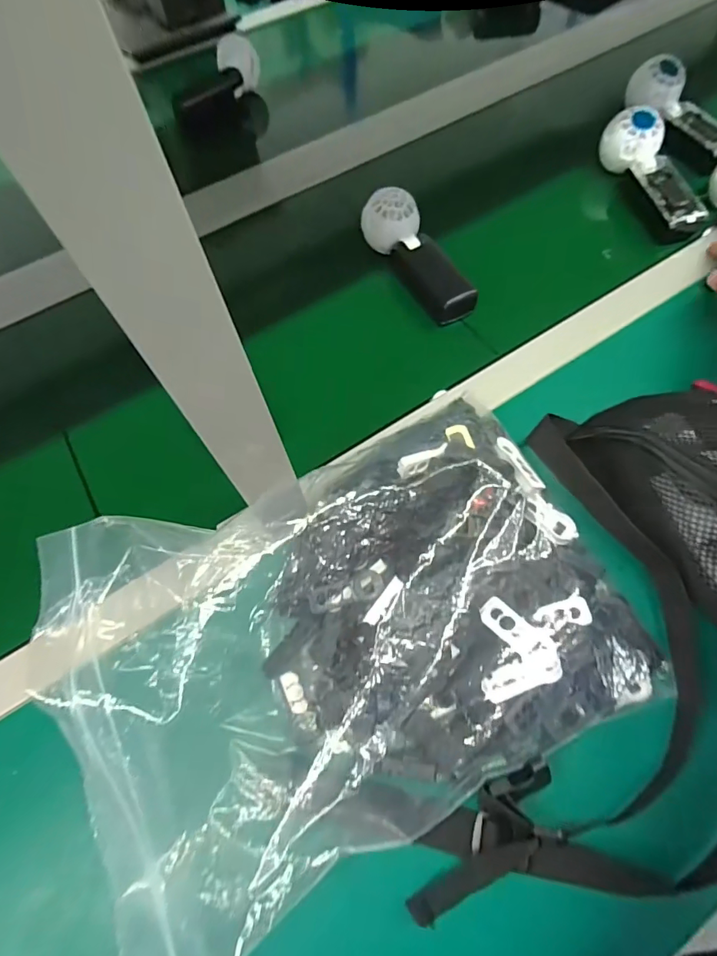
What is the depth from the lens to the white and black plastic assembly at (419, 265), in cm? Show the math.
Opposite edges: (372, 194), (458, 321)
Real size across the line of sight ~ 16.4 cm
Apparent size = sqrt((458 - 372)**2 + (321 - 194)**2) = 153 px
Focal length ~ 460 px
Distance from the camera = focal length * real size / apparent size = 460 * 16.4 / 153 = 49.3 cm
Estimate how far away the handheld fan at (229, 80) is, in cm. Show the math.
Opposite edges: (244, 34), (183, 114)
Real size across the line of sight ~ 14.4 cm
Apparent size = sqrt((244 - 183)**2 + (114 - 34)**2) = 101 px
Distance from the camera = focal length * real size / apparent size = 460 * 14.4 / 101 = 65.6 cm
